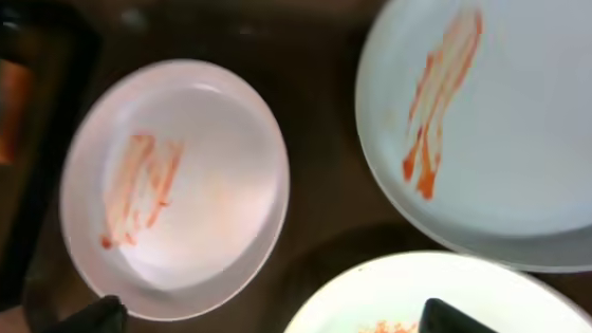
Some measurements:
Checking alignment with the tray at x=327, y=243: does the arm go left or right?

Right

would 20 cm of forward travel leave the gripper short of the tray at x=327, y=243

No

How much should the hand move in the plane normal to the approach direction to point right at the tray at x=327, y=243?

Right 3.7 cm, down 5.8 cm

